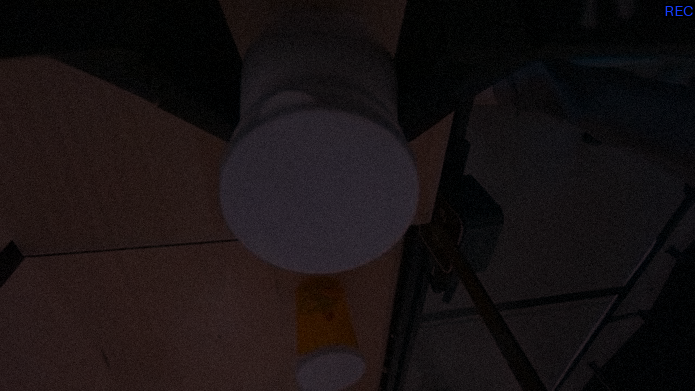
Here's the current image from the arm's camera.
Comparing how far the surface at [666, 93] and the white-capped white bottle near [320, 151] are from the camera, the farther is the surface at [666, 93].
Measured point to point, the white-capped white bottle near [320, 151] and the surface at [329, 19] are 48 mm apart.
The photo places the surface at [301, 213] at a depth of 73 mm.
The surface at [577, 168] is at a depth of 1387 mm.
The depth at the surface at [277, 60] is 78 mm.
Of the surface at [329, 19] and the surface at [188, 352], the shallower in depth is the surface at [329, 19].
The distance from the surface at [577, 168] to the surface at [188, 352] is 1538 mm.
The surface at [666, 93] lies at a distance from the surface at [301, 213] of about 822 mm.
